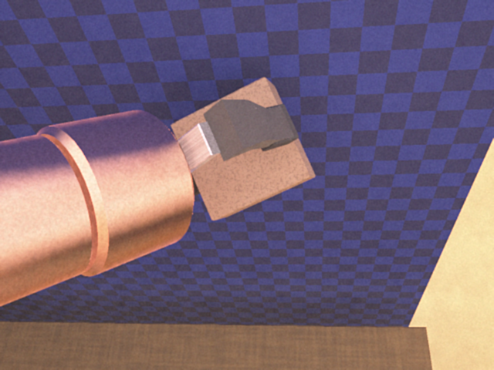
the point at <79, 287> depth - 63 centimetres
the point at <125, 165>-the point at <55, 122> closer to camera - the point at <125, 165>
depth reading for the point at <222, 141> - 23 centimetres
